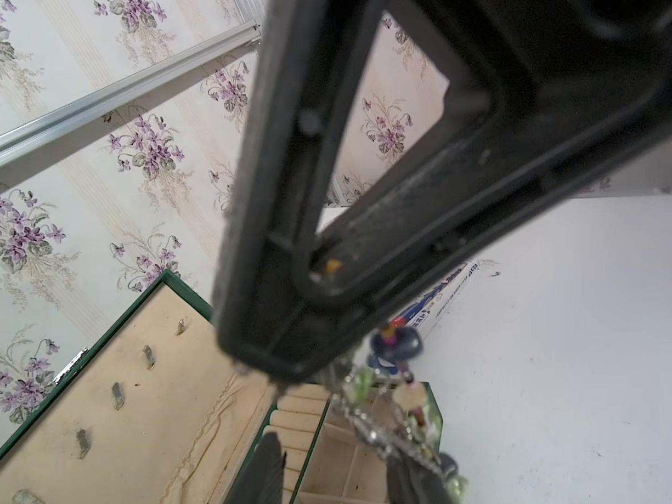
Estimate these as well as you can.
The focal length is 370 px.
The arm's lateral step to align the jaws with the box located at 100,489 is 19.2 cm to the left.
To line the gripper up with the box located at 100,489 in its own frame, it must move 21.9 cm down.
